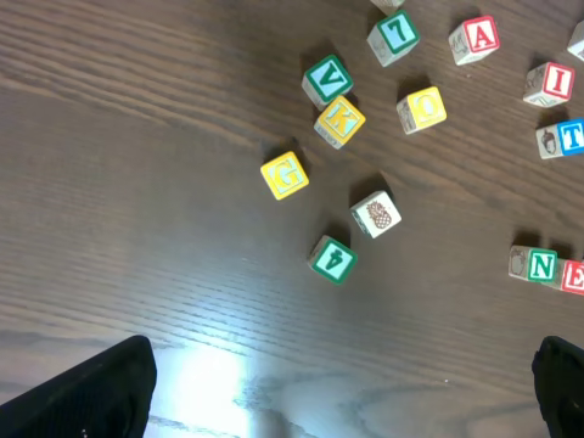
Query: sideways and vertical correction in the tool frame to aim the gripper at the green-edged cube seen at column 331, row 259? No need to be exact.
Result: 7 millimetres left; 101 millimetres down
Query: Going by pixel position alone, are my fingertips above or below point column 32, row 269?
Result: below
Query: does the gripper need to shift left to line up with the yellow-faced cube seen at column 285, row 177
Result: yes
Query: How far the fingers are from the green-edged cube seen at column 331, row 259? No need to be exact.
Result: about 232 millimetres
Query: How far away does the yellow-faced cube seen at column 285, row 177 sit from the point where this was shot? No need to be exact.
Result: about 317 millimetres
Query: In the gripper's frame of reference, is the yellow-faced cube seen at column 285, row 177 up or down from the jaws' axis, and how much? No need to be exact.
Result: 37 millimetres down
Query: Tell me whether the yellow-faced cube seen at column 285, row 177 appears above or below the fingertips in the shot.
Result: above
